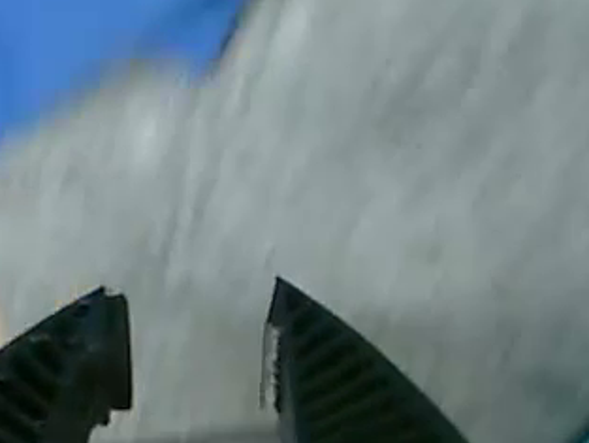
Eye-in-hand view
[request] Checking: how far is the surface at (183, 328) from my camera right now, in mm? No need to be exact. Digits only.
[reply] 191
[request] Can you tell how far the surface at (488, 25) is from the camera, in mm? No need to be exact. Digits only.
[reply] 164
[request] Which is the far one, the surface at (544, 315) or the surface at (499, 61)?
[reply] surface at (544, 315)
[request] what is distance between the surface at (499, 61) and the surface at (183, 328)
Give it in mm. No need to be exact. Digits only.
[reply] 87
